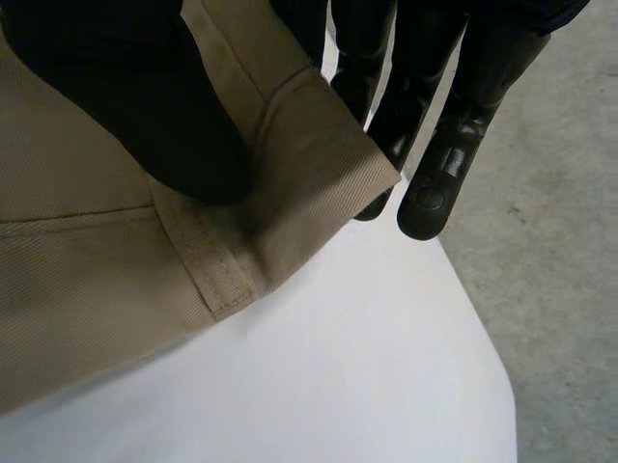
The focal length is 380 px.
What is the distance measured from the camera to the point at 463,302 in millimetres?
532

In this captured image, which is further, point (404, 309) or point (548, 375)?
point (548, 375)

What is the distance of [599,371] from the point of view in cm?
50.1

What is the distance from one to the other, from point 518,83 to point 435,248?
0.23 meters

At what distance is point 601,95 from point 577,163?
7.8cm

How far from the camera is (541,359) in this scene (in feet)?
1.74

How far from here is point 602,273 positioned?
1.554 ft

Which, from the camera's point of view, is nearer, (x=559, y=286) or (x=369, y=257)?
(x=369, y=257)

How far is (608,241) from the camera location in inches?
18.21

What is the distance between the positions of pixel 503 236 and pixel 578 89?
0.20m

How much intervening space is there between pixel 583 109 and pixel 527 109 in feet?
0.19

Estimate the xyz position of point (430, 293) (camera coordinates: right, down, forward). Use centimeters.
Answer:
(14.8, 7.8, 45.1)

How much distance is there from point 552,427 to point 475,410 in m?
0.23

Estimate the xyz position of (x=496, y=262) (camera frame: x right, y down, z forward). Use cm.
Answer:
(26.7, 4.8, 52.8)

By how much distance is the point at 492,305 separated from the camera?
54.3 cm

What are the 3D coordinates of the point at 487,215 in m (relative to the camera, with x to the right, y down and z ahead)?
(0.248, -0.017, 0.518)

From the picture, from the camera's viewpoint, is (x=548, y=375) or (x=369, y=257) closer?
(x=369, y=257)

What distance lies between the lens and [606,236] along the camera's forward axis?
46.2cm

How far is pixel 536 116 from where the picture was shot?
0.47 metres

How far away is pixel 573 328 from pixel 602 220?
150mm

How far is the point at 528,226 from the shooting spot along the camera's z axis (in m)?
0.50
